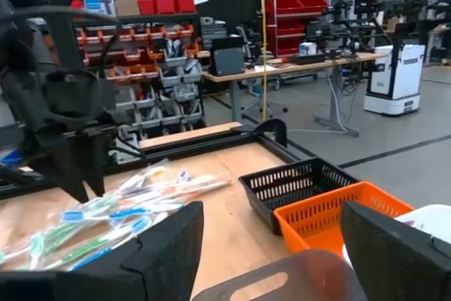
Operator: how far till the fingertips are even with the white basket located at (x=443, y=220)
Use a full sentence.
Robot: Counting only the direction the gripper points, the white basket is ahead of the jaw tips by 16.0 cm.
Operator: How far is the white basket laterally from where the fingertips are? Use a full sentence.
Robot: The horizontal offset in the image from the tool tip to the white basket is 19.5 cm right.
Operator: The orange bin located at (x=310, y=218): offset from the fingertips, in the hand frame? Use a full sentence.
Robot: Measured from the fingertips in the gripper frame, the orange bin lies 7.9 cm right, 15.0 cm down and 24.1 cm forward.
